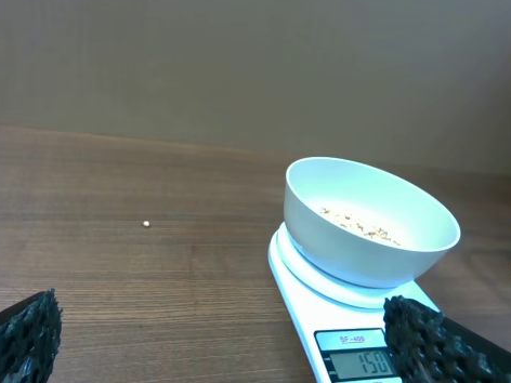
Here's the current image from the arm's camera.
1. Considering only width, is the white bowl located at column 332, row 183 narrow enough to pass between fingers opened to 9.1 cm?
no
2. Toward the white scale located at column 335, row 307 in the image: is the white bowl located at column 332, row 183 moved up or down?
down
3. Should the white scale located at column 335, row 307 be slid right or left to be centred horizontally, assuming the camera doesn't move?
left
